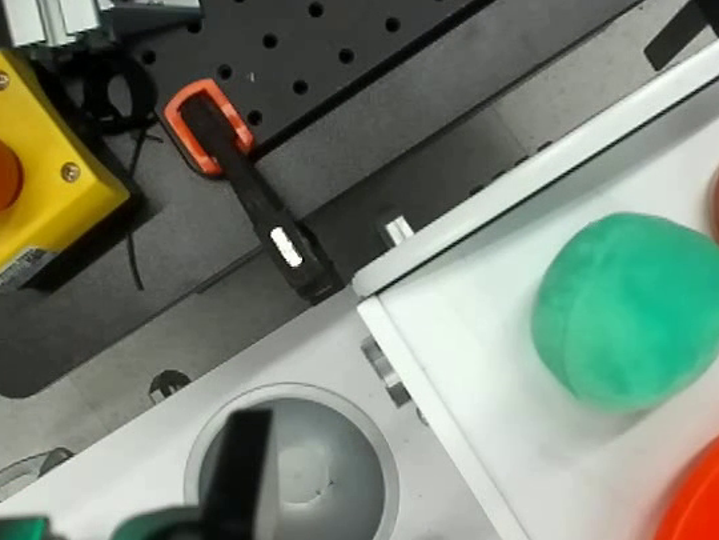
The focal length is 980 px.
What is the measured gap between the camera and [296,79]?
45.9cm

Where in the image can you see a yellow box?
(44, 211)

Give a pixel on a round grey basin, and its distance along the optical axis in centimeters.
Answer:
(314, 486), 76.7 centimeters

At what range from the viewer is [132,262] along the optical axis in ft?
1.552

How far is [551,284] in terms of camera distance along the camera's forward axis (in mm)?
318

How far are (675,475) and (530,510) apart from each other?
55mm

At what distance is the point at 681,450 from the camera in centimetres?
35.4

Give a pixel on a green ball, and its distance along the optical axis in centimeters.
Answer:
(639, 308), 29.7 centimeters

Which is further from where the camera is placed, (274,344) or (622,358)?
(274,344)

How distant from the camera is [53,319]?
18.67 inches

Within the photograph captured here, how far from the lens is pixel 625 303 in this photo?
298 millimetres

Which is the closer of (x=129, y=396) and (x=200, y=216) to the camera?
(x=200, y=216)

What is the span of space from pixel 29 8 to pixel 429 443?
1.451 ft

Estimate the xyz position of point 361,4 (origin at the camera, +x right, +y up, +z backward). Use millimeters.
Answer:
(1, 121, -459)

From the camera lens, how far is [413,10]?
0.458m

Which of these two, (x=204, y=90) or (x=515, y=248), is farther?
(x=204, y=90)

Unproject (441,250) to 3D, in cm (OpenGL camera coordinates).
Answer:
(2.8, 0.7, -33.5)

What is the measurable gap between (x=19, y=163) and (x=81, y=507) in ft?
1.353

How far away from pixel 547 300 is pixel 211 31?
22.7 centimetres

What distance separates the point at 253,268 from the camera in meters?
1.200
